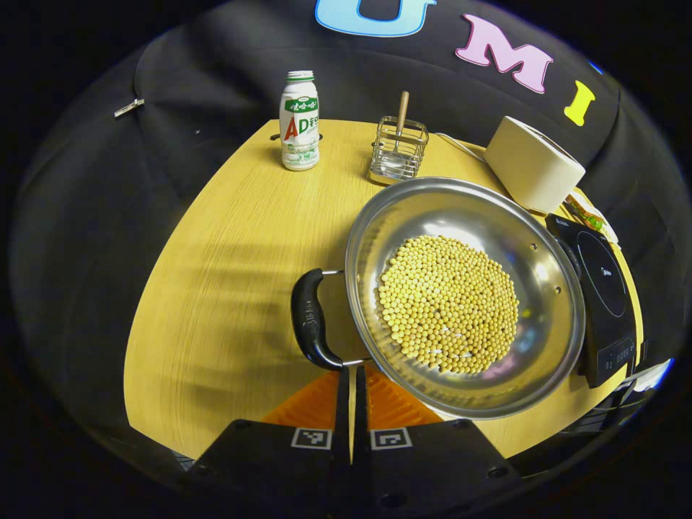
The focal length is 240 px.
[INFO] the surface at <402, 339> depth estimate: 198 mm
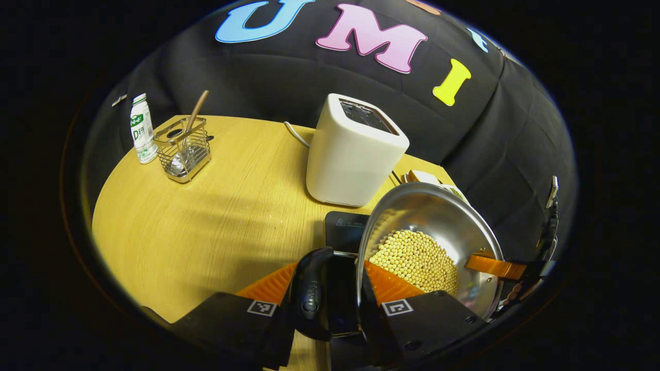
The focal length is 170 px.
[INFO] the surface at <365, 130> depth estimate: 182 mm
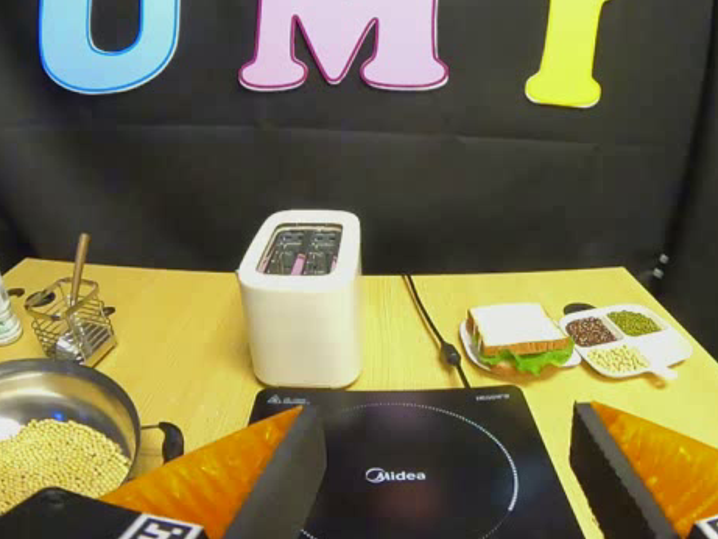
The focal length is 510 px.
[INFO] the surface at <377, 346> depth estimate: 659 mm
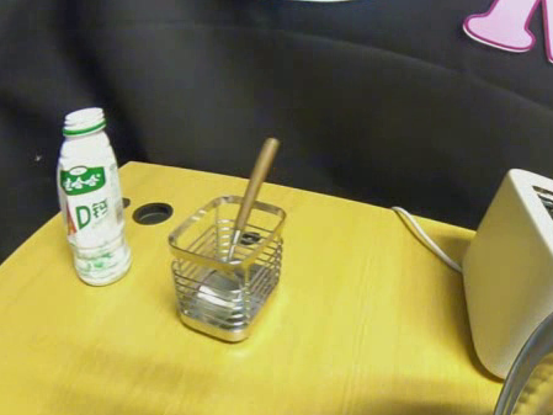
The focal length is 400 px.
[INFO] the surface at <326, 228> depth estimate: 544 mm
